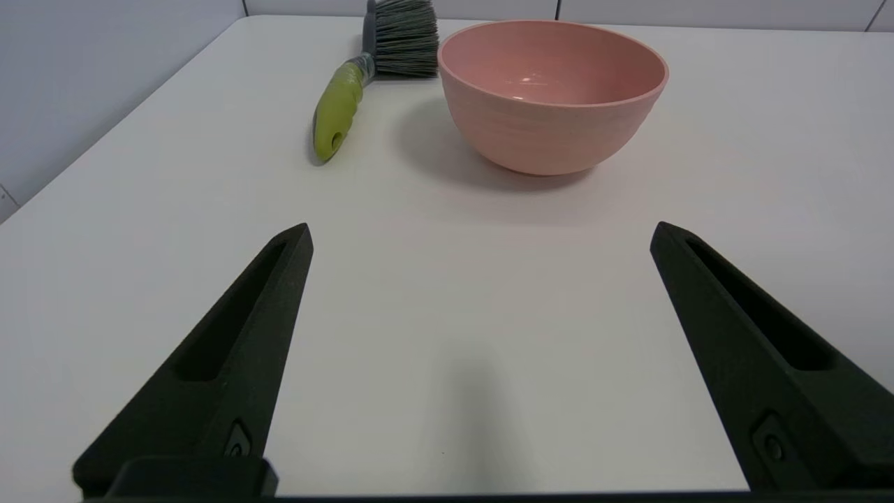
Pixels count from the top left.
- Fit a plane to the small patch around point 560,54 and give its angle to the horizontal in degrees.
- About 74 deg.
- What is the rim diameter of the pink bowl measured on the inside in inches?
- About 5.5 in.
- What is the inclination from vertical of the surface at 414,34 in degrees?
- About 65 deg.
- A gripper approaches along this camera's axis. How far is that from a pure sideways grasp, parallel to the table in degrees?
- About 43 deg.
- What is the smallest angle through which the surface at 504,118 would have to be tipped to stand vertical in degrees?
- About 12 deg.
